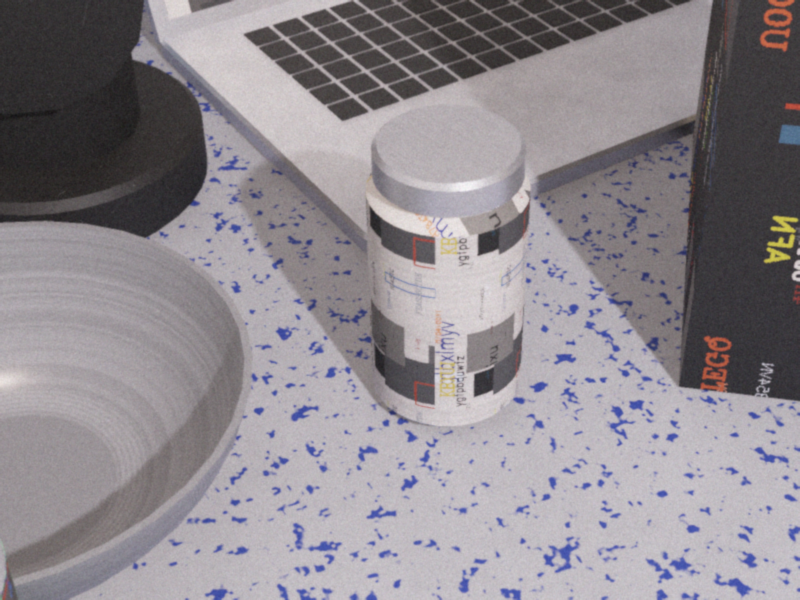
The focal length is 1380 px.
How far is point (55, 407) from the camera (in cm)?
56.1
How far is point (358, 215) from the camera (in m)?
0.65
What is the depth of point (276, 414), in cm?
56.3
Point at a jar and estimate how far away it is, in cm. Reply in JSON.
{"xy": [447, 262], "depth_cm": 49.6}
